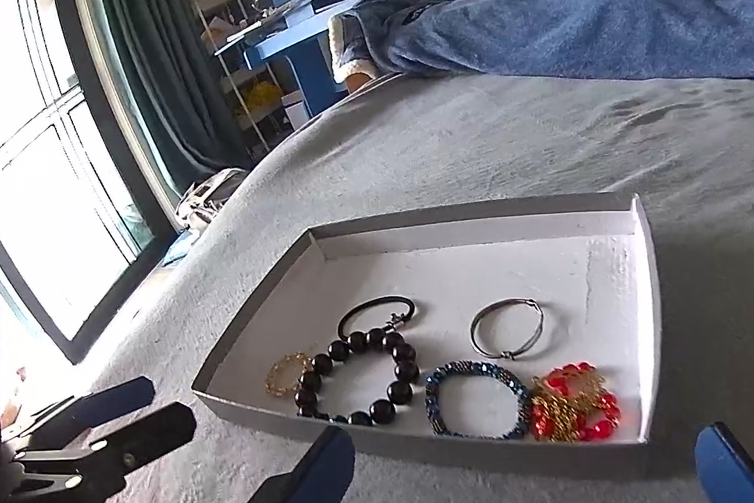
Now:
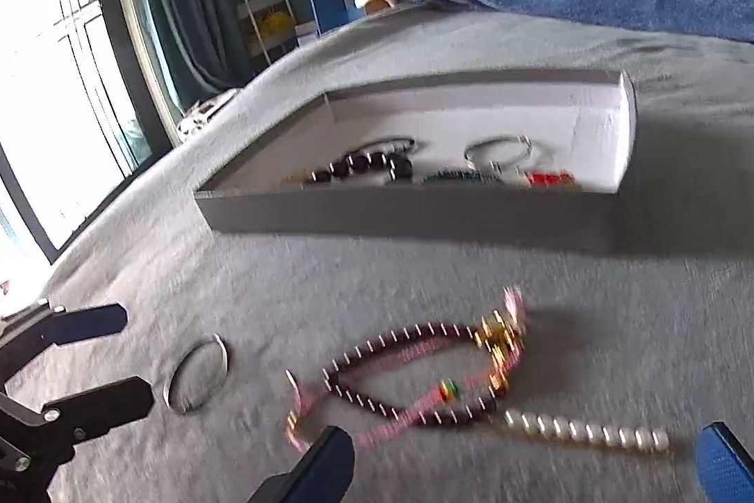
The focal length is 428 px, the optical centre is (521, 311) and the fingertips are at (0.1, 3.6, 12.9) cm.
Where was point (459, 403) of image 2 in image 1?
out of view
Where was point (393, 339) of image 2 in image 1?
out of view
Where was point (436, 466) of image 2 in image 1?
out of view
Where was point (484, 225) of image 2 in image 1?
[506, 464]
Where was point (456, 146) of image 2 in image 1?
[460, 314]
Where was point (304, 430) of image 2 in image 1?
out of view
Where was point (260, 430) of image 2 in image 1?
out of view
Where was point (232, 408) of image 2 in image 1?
out of view
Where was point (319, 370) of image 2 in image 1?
out of view
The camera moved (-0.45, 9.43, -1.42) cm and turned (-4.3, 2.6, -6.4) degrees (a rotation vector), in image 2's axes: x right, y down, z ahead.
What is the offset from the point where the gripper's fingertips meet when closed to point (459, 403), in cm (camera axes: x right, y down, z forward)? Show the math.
Match in image 1: out of view, so can't triangulate
Estimated depth ≈ 15.3 cm
Right of the camera = (x - centre x) × depth / focal length = (459 - 521) × 15.3 / 428 = -2.2 cm
Down from the camera = (y - centre y) × depth / focal length = (403 - 311) × 15.3 / 428 = 3.3 cm
From the fingertips = (right, down, depth) - fingertips = (-2.2, 3.3, 15.3) - (0.1, 3.6, 12.9) = (-2.3, -0.3, 2.4) cm
Would the fingertips close on that exact spot? no
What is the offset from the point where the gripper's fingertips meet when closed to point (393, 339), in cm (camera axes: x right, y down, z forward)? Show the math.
Match in image 1: out of view, so can't triangulate
Estimated depth ≈ 17.5 cm
Right of the camera ≈ -5.4 cm
Down from the camera ≈ 1.2 cm
From the fingertips = (right, down, depth) - fingertips = (-5.4, 1.2, 17.5) - (0.1, 3.6, 12.9) = (-5.5, -2.4, 4.6) cm
Would the fingertips close on that exact spot? no
